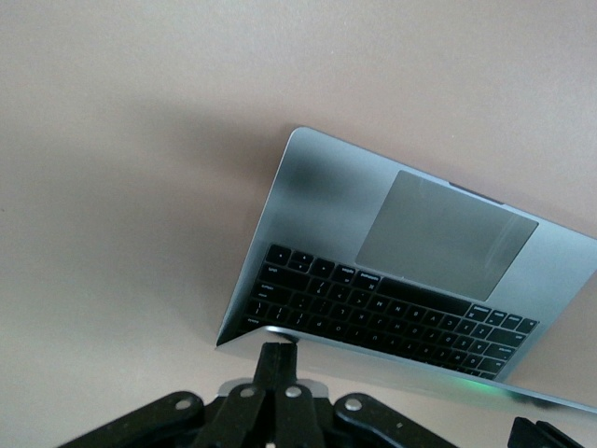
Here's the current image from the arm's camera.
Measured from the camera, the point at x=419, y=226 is 11.3 inches away.
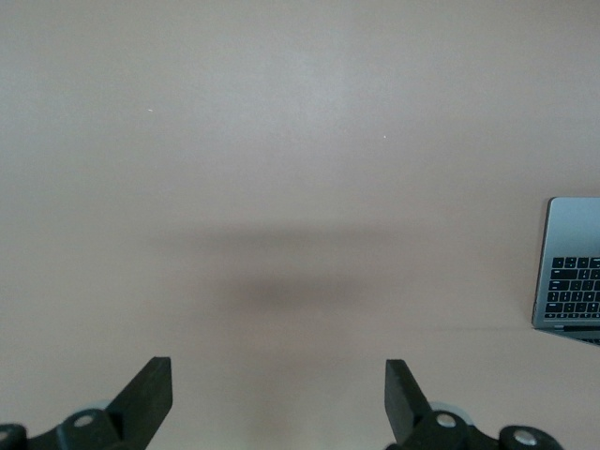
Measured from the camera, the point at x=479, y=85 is 19.7 inches away.
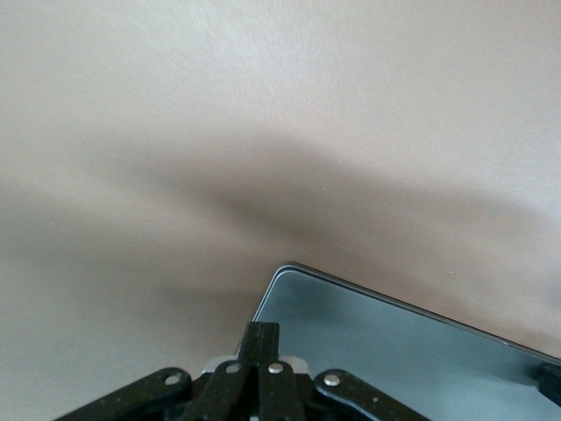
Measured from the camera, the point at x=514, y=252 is 8.9 inches away.
